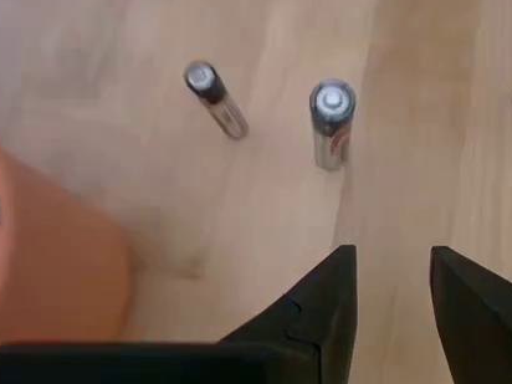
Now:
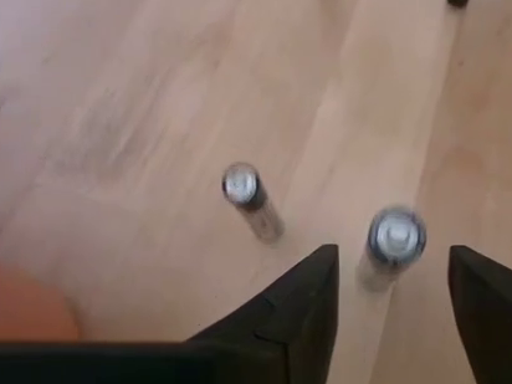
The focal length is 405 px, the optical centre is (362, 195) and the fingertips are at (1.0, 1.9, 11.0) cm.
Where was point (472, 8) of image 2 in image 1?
out of view
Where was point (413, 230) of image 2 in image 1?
[344, 96]
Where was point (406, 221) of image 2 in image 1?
[339, 90]
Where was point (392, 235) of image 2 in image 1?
[327, 99]
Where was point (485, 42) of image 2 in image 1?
out of view
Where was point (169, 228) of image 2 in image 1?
[149, 135]
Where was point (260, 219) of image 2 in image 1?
[223, 112]
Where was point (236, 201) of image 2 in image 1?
[197, 90]
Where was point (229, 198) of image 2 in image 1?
[192, 88]
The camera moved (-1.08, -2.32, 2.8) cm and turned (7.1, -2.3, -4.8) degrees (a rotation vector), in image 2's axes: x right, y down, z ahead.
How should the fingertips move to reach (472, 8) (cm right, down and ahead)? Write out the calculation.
Match in image 1: out of view, so can't triangulate
Depth ≈ 18.5 cm
Right of the camera ≈ 5.1 cm
Down from the camera ≈ -8.7 cm
From the fingertips = (right, down, depth) - fingertips = (5.1, -8.7, 18.5) - (1.0, 1.9, 11.0) = (4.1, -10.6, 7.5) cm
Between the fingers? no
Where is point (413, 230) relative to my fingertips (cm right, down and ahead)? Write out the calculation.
Match in image 1: (344, 96)
Lens distortion: small
Without the rotation = (344, 96) rotated by (-7.1, 2.3, 4.8) degrees = (367, 147)
Disparity in y = 147 - 230 = -83 px
Pixels from centre = 147 - 195 = -48 px
Depth = (focal length · move down - pixels from centre · move ahead) / disparity = (405 · (-2.32) - (-48) · 2.8) / (-83) = (-939.6 - (-134.4)) / (-83) = -805.2 / (-83) = 9.7 cm
Right of the camera = (x - centre x) · depth / focal length = (413 - 362) · 9.7 / 405 = 1.2 cm
Down from the camera = (y - centre y) · depth / focal length = (230 - 195) · 9.7 / 405 = 0.8 cm
From the fingertips = (right, down, depth) - fingertips = (1.2, 0.8, 9.7) - (1.0, 1.9, 11.0) = (0.2, -1.1, -1.3) cm
Between the fingers? maybe
